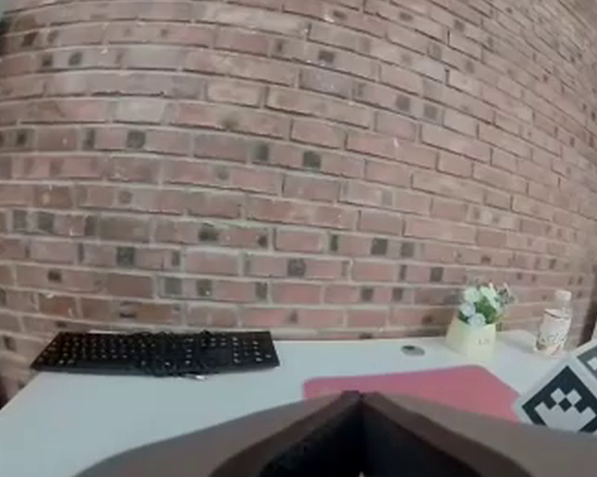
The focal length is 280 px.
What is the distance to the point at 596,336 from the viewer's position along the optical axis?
749 mm

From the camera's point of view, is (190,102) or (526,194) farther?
(526,194)

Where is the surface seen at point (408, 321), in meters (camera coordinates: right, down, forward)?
(0.282, 0.218, 0.668)

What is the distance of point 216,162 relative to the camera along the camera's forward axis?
1.851 ft

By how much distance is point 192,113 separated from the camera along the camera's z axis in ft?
1.789

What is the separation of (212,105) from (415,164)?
46.8cm

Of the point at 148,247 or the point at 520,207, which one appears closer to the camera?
the point at 148,247

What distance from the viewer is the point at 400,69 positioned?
58.9cm

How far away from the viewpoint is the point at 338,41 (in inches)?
22.21

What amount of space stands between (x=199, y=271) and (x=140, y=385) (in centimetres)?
24.9

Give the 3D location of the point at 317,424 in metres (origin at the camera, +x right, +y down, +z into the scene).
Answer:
(0.004, 0.060, 0.079)

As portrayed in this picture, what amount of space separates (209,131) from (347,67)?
0.329 m

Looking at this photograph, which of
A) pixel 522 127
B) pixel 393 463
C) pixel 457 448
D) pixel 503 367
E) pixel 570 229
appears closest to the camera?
pixel 457 448

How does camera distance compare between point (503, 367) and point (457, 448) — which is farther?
point (503, 367)

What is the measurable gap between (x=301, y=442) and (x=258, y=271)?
53.8cm

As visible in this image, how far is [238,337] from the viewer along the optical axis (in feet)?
1.785

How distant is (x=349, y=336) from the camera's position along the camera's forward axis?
0.647 m

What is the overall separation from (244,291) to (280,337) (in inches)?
5.39

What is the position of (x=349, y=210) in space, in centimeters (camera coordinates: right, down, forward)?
(11.1, -6.3, 61.3)

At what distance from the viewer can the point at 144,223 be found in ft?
1.826

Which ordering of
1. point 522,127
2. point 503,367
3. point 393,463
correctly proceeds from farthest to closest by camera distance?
point 522,127 → point 503,367 → point 393,463

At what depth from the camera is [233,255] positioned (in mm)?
589

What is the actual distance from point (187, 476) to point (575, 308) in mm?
1434
